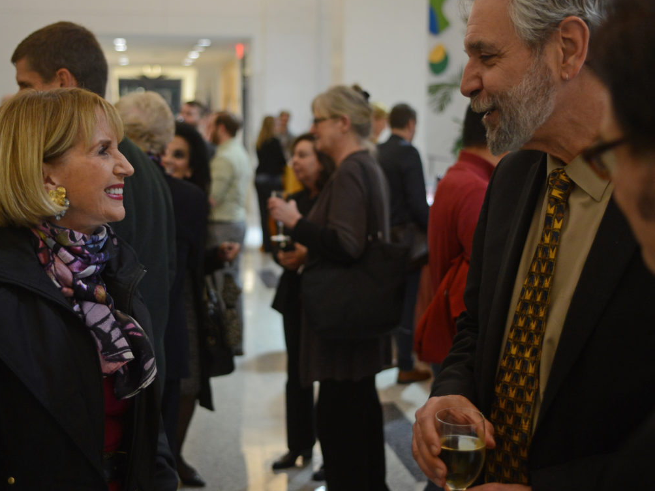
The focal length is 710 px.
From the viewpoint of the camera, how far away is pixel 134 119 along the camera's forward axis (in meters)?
3.00

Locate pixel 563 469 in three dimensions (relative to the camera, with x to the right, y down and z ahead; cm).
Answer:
(38, 36, 115)

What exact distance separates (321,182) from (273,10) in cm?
1018

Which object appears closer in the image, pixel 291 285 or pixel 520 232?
pixel 520 232

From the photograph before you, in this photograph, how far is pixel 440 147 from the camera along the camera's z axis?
7448 mm

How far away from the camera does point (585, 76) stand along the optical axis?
1423mm

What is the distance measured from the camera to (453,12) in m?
8.24

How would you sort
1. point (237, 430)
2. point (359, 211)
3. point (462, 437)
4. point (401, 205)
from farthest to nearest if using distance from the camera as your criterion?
point (401, 205) > point (237, 430) > point (359, 211) > point (462, 437)

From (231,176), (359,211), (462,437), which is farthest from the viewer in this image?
(231,176)

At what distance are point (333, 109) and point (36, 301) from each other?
201cm

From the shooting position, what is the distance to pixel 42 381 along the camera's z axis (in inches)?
53.4

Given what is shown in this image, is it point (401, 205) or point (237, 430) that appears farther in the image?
point (401, 205)

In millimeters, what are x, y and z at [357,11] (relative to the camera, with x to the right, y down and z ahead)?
(319, -2536, 7704)

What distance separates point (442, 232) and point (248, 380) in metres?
2.87

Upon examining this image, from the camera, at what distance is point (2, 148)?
1.46 metres

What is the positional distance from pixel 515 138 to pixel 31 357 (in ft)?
3.41

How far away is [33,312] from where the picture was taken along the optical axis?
139cm

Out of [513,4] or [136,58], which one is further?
[136,58]

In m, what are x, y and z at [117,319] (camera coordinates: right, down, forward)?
(-0.47, 0.17, 1.57)

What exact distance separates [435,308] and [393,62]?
18.7 feet

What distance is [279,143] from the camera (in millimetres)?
9856

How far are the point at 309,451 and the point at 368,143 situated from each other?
5.46 ft

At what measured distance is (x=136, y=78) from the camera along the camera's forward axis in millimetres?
22623
